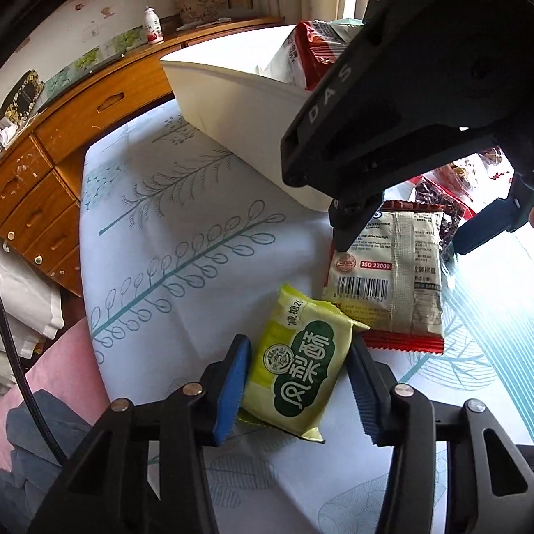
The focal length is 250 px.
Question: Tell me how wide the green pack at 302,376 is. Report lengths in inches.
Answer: 1.5 inches

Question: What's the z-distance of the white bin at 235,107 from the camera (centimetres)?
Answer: 13.0 centimetres

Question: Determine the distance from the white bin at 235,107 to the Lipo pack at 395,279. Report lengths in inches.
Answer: 5.5 inches

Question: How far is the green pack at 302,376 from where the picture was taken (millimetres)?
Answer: 103 millimetres

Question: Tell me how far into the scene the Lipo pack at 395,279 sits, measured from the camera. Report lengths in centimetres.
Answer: 12.4 centimetres

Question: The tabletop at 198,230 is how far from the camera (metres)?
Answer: 0.160 metres

